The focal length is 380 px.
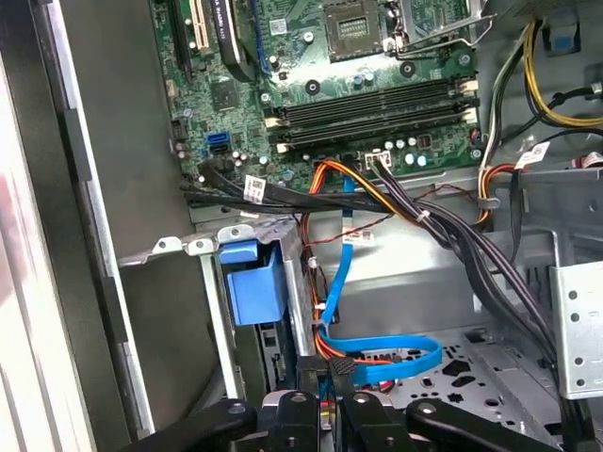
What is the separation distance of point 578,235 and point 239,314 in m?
0.179

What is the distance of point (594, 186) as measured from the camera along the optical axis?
0.576 feet

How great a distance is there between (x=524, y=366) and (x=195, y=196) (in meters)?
0.269

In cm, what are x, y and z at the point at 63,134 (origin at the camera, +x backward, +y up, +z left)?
(-16.2, 4.2, 10.3)

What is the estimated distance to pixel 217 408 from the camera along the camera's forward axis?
108 millimetres

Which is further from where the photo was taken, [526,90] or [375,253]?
[375,253]

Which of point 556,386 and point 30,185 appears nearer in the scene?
point 30,185

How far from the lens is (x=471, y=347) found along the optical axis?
0.302 meters

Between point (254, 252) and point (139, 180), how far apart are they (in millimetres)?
118

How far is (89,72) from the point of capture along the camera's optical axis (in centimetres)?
20.0

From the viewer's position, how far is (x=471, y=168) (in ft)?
0.998

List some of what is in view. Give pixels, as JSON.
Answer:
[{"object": "looped blue cable", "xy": [405, 367]}]

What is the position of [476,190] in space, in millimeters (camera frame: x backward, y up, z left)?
(-305, 32, -145)

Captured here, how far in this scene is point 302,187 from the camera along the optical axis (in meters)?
0.311

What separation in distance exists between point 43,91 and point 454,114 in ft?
0.846

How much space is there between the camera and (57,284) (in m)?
0.170

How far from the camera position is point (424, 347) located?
0.203 m

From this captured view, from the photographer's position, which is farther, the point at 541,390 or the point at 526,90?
the point at 526,90
